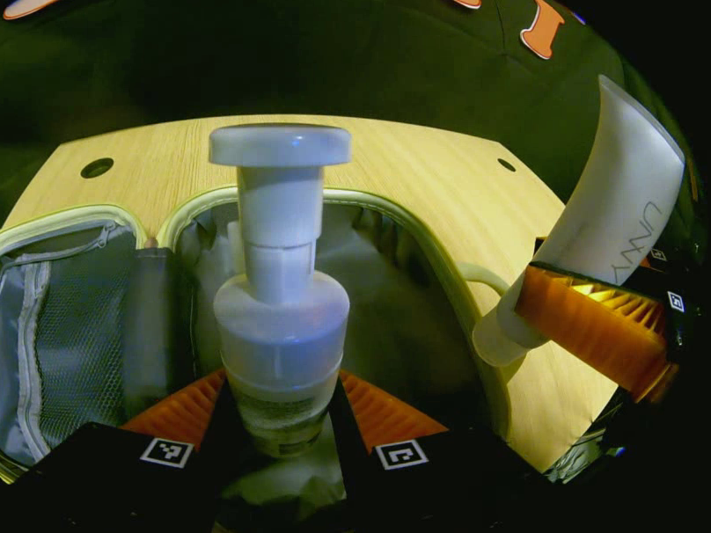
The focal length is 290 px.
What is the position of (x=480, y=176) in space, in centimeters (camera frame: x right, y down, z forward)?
(27.8, -20.9, 53.7)

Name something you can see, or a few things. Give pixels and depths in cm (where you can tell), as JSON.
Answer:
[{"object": "grey mesh pocket", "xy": [74, 332]}, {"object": "pump bottle", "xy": [280, 306], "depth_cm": 8.6}, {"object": "wooden table", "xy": [426, 174], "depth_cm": 46.6}, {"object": "tube", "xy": [611, 218]}]

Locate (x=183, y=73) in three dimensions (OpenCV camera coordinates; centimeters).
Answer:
(-24.0, -34.9, 27.7)

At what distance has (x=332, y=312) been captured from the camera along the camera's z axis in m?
0.09

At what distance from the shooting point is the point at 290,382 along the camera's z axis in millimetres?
88

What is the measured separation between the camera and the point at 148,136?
31.9 cm

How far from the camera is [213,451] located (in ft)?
0.21

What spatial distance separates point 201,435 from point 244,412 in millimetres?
35

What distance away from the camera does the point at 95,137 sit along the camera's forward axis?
28.6 centimetres

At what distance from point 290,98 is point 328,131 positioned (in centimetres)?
47.0

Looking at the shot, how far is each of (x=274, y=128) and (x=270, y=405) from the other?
10.7 centimetres

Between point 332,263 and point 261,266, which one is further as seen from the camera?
point 332,263

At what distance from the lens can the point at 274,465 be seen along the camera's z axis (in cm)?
13.4

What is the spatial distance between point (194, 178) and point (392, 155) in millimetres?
334

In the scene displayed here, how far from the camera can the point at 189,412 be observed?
0.08 m

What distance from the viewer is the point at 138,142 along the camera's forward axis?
304 millimetres

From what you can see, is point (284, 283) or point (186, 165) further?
point (186, 165)

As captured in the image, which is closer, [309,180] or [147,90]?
[309,180]
